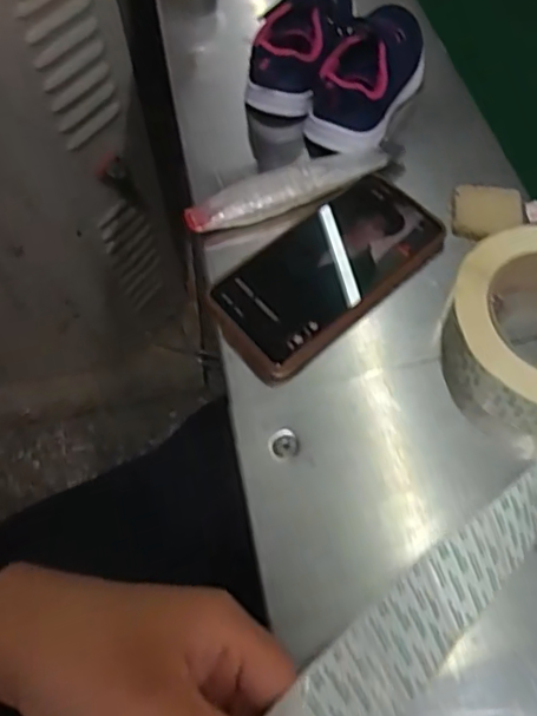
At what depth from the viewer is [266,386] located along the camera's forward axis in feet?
1.412

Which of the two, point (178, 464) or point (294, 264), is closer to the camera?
point (294, 264)

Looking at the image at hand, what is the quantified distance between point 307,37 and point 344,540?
34.9 cm

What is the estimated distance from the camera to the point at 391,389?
16.50 inches

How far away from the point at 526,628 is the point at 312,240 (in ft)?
0.788

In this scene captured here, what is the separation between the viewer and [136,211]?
2.927 feet

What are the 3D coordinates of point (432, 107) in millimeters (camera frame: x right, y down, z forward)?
(134, -203, 513)

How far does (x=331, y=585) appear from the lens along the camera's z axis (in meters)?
0.378

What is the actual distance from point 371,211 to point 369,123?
0.238ft

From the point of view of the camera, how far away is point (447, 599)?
323mm

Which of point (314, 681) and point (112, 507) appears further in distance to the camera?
point (112, 507)

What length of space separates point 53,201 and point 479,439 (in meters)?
0.564

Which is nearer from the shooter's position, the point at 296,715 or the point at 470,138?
the point at 296,715

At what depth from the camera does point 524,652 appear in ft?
1.183

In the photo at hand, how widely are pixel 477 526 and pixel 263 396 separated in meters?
0.147

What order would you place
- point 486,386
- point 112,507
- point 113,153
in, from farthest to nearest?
point 113,153, point 112,507, point 486,386

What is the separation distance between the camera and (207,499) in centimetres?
48.4

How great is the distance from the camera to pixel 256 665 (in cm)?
29.2

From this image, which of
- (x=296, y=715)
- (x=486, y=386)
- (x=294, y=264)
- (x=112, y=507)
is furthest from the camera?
(x=112, y=507)

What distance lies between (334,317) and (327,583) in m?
0.143

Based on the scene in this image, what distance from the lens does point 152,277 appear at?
104.2 cm

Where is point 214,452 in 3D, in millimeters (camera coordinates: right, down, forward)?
(-36, 57, 495)

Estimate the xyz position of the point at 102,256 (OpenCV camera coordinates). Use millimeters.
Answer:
(-220, -142, 899)
